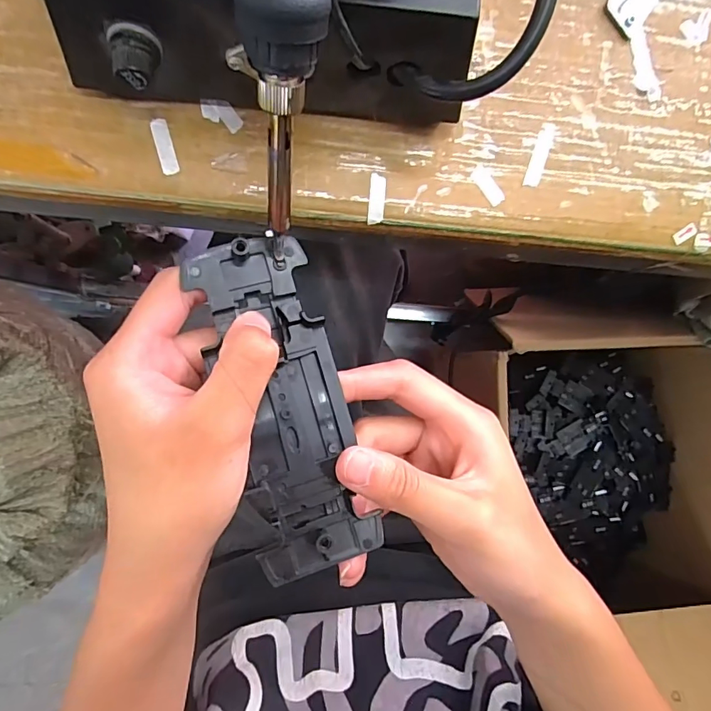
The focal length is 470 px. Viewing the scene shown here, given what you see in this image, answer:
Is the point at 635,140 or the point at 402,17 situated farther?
the point at 635,140

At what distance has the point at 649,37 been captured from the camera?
194mm

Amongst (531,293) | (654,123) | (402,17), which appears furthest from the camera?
(531,293)

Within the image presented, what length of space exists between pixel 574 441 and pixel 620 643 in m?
0.65

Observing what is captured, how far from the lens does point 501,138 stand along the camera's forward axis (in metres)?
0.19

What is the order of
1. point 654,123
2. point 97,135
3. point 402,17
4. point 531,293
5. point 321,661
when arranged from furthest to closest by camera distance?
point 531,293
point 321,661
point 654,123
point 97,135
point 402,17

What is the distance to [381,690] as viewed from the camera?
28.0cm

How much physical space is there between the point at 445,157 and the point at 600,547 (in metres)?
0.98

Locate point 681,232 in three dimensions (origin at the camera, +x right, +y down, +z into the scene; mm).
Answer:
(139, -53, 203)

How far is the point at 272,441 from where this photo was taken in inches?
7.12

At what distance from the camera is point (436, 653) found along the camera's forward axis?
0.981 feet

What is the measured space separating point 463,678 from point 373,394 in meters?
0.22

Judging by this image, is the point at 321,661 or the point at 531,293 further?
the point at 531,293

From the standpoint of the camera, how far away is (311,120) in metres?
0.18

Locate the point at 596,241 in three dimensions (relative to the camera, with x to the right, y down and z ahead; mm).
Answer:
(102, -49, 202)

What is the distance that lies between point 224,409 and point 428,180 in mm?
119

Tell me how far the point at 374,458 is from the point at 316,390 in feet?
0.12

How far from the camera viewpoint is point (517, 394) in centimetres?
85.7

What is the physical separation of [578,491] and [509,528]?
725mm

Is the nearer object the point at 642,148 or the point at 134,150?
the point at 134,150

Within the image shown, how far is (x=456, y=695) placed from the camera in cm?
28.5

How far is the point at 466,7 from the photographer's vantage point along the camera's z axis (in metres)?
0.14

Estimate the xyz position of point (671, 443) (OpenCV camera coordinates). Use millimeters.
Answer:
(576, 161, 867)
